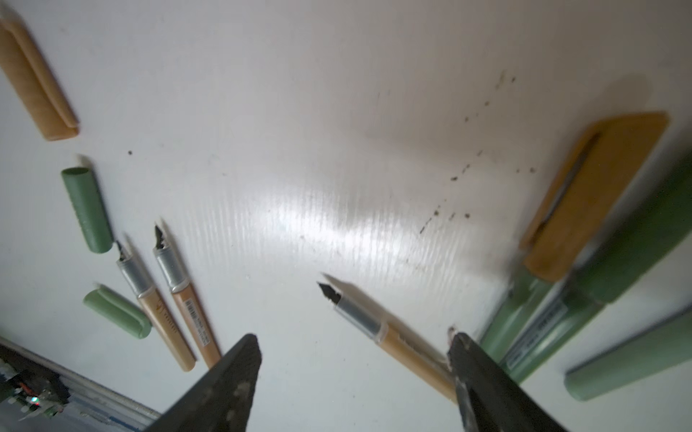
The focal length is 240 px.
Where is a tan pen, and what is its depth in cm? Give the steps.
Position in the image: (145, 290)
Opposite edges: (116, 241), (191, 369)
Size in pixels = sqrt((191 - 116)^2 + (369 - 241)^2) = 148 px
Actual size ≈ 12.0 cm
Depth = focal length * actual size / size in pixels = 240 * 12.0 / 148 = 19.5 cm
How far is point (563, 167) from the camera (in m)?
0.087
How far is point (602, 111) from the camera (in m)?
0.078
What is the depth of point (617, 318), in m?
0.102
